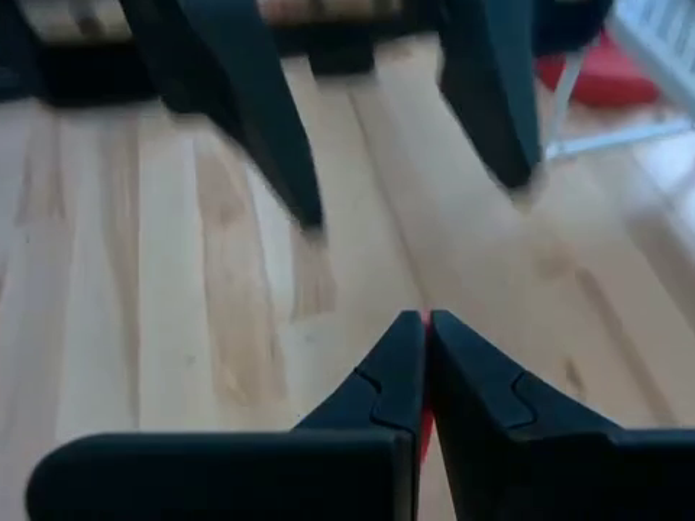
Q: Not the pixel distance, the real one: how far is point [498, 390] from point [603, 287]?
A. 123.6cm
B. 254.5cm
C. 60.0cm
D. 29.1cm
A: D
Q: Not the pixel distance, the real one: how far is point [351, 497] from point [204, 288]?
A. 68.8cm
B. 31.3cm
A: B
Q: Not the pixel distance, the real one: how far is point [607, 324] from point [103, 51]?
A. 21.5cm
B. 30.7cm
A: B
Q: Please report the distance between the lens and point [351, 497].
A. 22.2cm
B. 6.5cm
C. 3.5cm
D. 12.0cm
A: C
